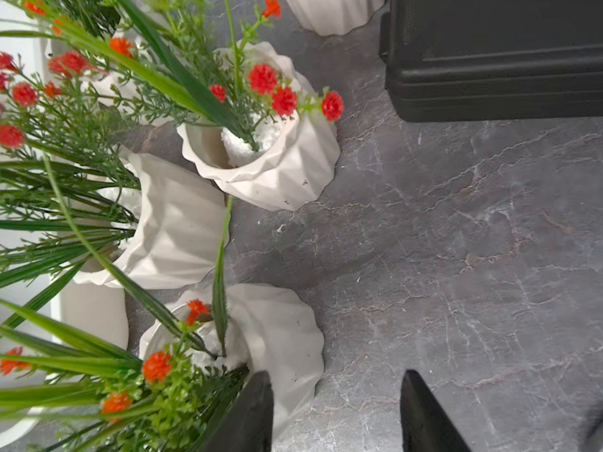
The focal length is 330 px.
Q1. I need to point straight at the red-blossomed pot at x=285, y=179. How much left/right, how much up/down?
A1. 1.4 inches to the left, 0.5 inches up

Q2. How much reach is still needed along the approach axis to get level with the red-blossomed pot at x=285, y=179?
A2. about 5.1 inches

